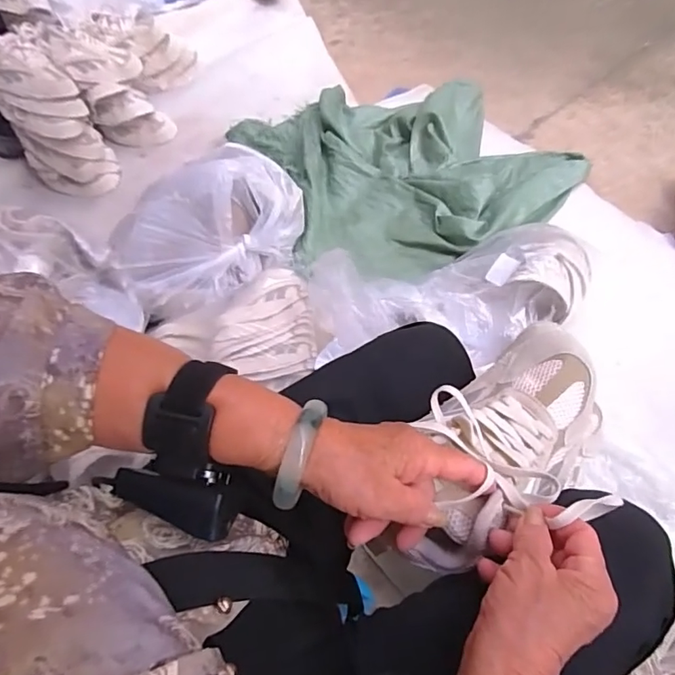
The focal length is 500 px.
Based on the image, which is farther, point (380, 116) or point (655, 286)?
point (380, 116)

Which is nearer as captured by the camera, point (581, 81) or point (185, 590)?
point (185, 590)

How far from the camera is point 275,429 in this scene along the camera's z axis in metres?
0.278

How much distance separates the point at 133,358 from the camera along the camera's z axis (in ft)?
0.938

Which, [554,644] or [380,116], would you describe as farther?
[380,116]

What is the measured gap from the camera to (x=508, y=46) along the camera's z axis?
1292 mm

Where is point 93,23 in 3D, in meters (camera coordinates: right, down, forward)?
(-0.604, -0.784, 1.433)

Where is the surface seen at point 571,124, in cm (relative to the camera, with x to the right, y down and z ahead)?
(55.8, -49.8, 116.5)

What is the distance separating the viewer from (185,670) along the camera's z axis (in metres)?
0.191

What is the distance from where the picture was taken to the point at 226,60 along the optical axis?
1.614 m

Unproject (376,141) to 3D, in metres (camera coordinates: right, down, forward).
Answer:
(0.098, -0.449, 1.201)

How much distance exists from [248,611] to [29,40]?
140.4 cm

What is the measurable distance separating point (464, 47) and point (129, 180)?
94.2 centimetres

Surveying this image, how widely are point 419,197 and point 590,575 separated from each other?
93.6 centimetres

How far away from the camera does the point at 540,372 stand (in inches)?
14.77

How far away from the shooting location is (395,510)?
276 millimetres

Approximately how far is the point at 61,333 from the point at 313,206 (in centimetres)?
87.5

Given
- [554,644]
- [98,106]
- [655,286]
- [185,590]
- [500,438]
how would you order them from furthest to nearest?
[98,106]
[655,286]
[500,438]
[185,590]
[554,644]

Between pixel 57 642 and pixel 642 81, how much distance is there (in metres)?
1.518

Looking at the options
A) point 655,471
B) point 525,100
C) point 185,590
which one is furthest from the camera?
point 525,100

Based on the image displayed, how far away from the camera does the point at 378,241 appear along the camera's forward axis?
3.518 feet

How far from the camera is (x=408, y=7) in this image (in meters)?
1.505

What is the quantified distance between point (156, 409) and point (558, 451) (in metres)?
0.284
